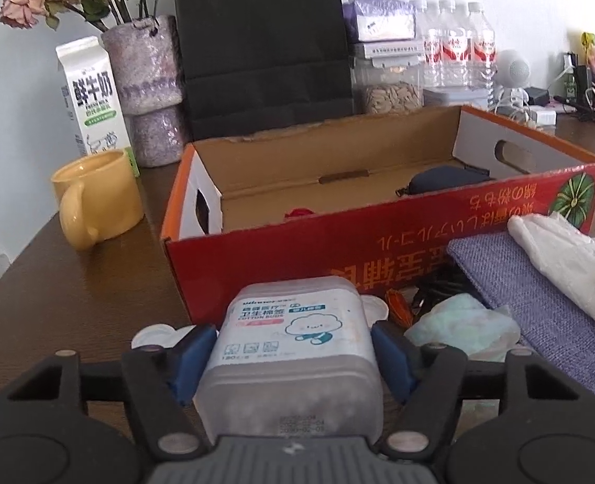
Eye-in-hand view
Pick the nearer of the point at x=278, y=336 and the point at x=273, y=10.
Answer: point at x=278, y=336
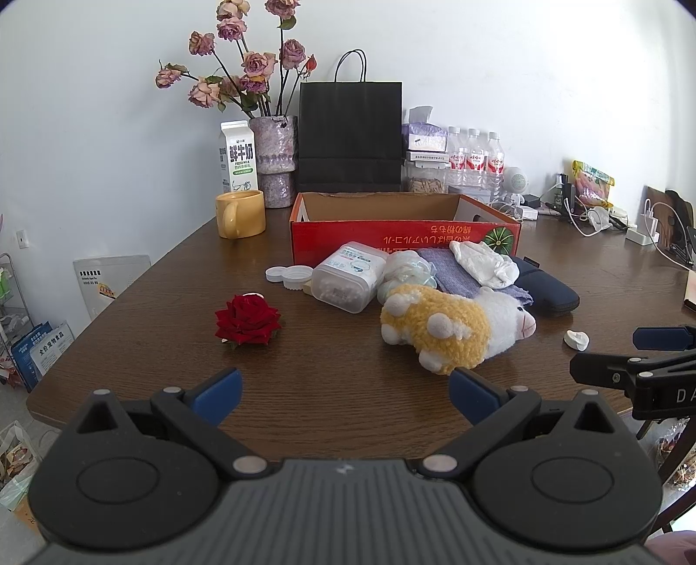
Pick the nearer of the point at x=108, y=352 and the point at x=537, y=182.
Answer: point at x=108, y=352
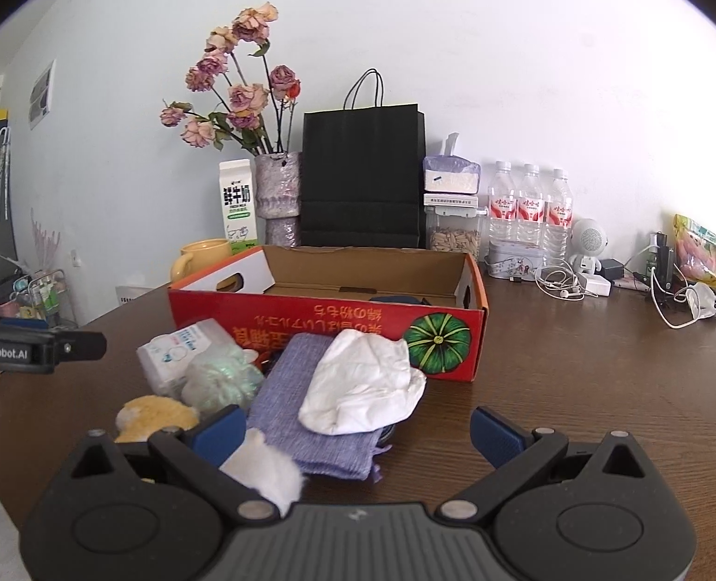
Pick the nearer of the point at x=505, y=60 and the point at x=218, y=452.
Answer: point at x=218, y=452
